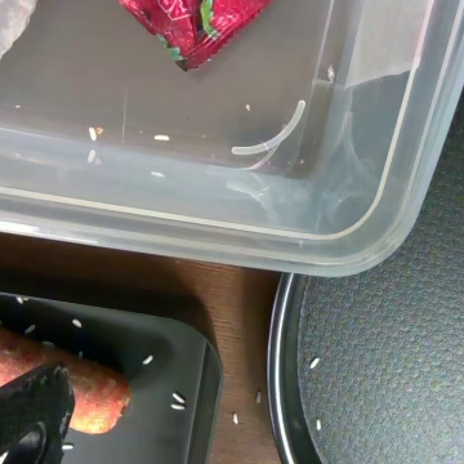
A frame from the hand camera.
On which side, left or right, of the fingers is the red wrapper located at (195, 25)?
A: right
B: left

B

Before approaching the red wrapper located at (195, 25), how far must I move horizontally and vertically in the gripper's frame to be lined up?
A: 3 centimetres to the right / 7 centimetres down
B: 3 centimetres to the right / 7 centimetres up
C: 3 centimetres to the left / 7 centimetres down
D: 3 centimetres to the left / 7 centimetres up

D

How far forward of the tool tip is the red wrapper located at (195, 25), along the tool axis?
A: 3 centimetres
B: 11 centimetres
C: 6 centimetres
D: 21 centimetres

B

